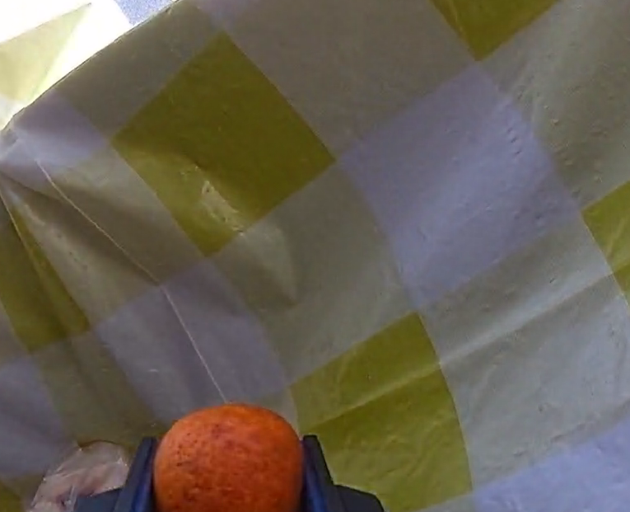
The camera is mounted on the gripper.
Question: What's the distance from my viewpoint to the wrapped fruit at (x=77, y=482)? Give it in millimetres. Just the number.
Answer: 184

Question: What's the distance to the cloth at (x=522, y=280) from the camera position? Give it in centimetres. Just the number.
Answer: 13.2

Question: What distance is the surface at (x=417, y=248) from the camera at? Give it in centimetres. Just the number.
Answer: 15.3

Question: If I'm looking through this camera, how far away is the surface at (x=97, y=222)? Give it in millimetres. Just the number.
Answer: 168

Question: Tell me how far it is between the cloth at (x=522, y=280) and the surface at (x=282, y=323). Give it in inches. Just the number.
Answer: 3.3

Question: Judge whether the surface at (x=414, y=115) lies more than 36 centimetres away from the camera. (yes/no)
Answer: no

